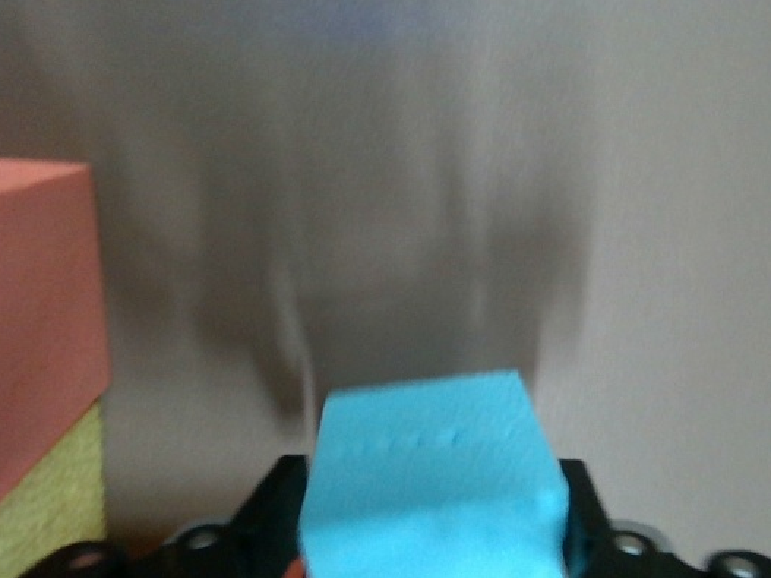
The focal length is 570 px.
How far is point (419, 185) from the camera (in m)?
0.15
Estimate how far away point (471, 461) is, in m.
0.13
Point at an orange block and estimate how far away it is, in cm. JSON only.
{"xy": [51, 351], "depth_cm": 13.0}
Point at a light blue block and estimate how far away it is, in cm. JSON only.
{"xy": [436, 507], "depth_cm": 12.2}
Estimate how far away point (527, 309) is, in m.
0.17
